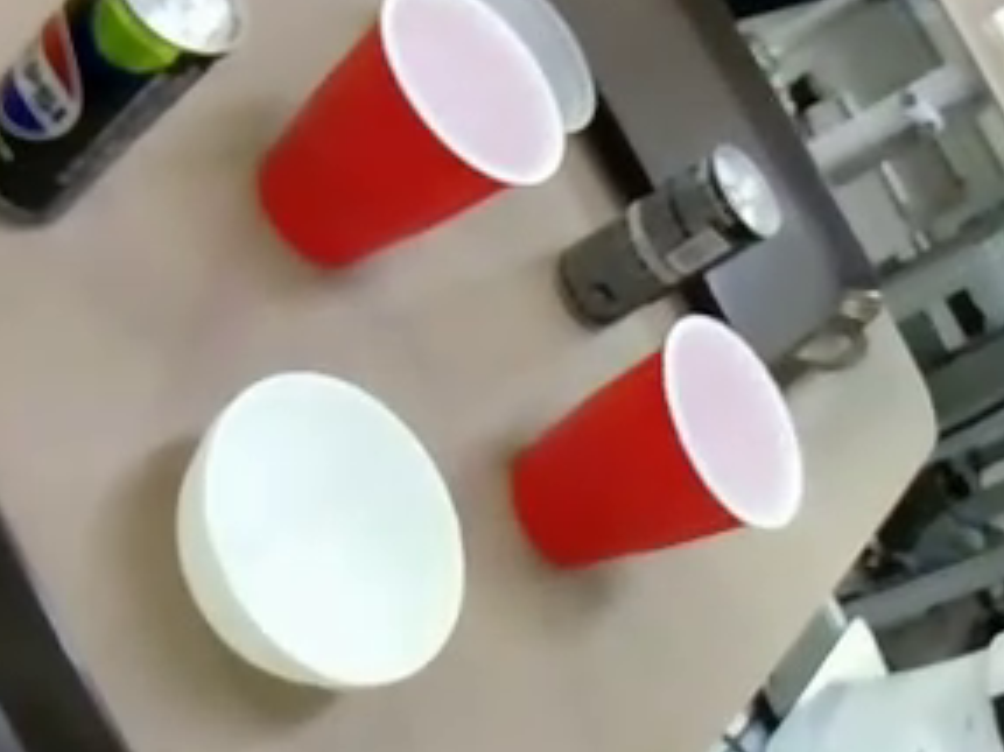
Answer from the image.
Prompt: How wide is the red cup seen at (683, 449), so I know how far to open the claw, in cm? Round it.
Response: 8 centimetres wide.

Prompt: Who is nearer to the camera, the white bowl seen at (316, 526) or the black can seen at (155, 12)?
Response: Should be the black can.

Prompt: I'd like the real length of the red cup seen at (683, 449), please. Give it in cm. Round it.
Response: Around 13 centimetres long.

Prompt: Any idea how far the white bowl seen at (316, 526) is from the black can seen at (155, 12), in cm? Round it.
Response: Somewhere around 20 centimetres.

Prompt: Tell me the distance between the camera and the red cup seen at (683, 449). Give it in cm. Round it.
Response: About 52 centimetres.

